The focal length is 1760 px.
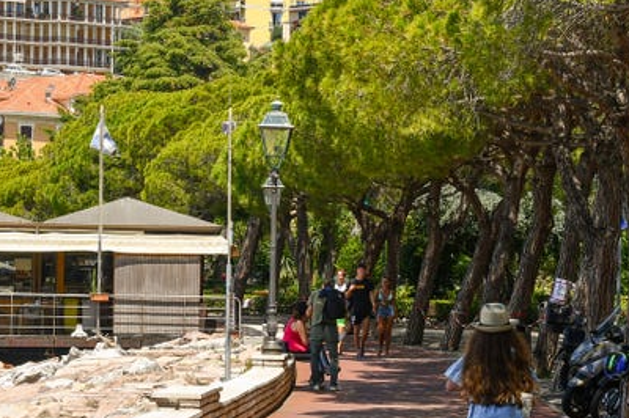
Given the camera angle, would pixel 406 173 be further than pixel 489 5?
Yes

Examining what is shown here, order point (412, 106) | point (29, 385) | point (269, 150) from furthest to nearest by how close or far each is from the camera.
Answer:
point (29, 385) → point (412, 106) → point (269, 150)

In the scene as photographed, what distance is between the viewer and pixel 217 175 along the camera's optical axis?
56615mm

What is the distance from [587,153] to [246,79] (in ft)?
115

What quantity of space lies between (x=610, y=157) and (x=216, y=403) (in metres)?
11.8

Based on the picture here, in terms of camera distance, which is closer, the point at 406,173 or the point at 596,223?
the point at 596,223

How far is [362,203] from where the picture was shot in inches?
1847

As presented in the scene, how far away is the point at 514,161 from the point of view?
36.5 m

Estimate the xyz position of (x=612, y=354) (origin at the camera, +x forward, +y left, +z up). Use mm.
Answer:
(20720, -3454, -1691)

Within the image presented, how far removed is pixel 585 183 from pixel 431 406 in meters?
9.57

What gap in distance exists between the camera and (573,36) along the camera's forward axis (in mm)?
23919

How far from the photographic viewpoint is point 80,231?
4634 centimetres

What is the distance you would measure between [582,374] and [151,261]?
2685 centimetres

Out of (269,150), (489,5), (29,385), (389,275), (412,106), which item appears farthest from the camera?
(389,275)

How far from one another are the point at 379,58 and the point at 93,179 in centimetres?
4101

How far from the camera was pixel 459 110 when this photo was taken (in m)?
28.3

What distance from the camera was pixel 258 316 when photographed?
60833mm

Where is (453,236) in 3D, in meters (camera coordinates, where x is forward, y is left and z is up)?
(50.12, -3.92, -0.78)

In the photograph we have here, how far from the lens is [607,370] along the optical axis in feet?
67.8

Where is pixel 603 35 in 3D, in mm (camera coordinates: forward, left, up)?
(24006, -3869, 2334)

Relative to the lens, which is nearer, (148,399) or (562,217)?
(148,399)

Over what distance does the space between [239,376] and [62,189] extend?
48267 mm

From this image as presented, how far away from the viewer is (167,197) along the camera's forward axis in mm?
59443
